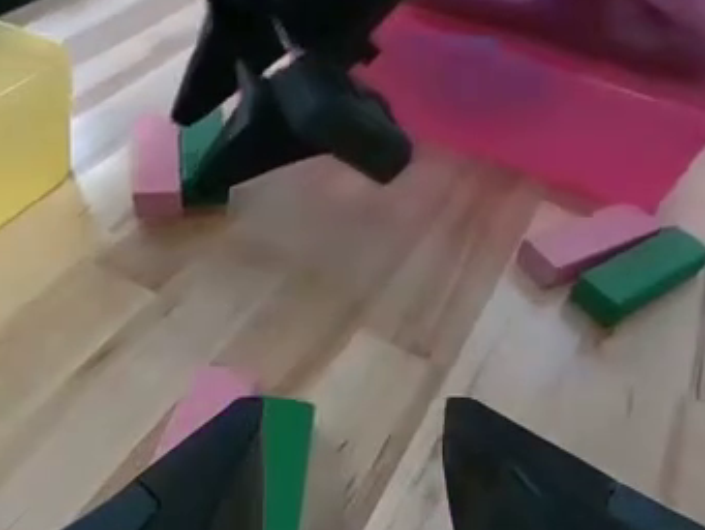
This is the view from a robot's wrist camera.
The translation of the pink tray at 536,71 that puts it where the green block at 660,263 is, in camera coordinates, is 54 mm right, 100 mm down and 19 mm back.
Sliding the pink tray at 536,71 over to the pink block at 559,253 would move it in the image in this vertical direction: down.
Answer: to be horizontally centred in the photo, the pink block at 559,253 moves left.
